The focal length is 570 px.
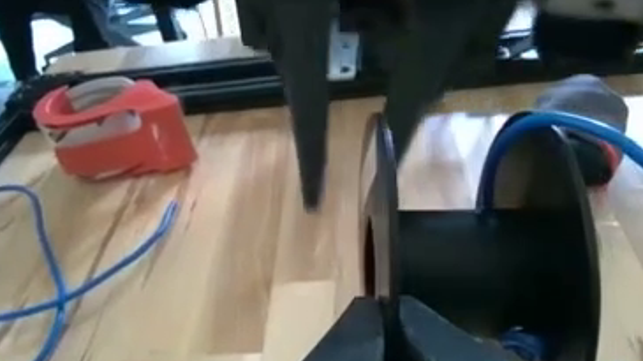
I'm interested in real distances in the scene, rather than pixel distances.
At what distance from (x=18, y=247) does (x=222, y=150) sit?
0.585ft

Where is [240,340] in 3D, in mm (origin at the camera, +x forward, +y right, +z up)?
(325, -47, -93)

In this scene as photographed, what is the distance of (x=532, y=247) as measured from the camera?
13.7 cm

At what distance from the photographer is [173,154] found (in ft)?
1.54

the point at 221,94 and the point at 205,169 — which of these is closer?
the point at 205,169

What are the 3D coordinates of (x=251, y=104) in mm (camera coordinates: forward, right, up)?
(548, -67, 71)

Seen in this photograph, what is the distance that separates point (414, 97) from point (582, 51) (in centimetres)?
8.2

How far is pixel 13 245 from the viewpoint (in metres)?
0.43

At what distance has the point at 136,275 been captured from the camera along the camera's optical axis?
0.38m

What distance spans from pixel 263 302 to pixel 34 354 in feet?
0.47

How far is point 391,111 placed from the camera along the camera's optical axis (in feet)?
0.53

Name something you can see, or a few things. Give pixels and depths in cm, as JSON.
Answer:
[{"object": "black spool", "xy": [488, 293], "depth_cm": 13.4}]

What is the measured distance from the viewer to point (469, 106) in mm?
500

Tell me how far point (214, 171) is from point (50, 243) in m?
0.14

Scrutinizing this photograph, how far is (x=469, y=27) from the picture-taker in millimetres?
170

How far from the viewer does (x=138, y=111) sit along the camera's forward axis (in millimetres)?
450

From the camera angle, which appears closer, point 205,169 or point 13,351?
point 13,351

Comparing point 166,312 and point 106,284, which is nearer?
point 166,312
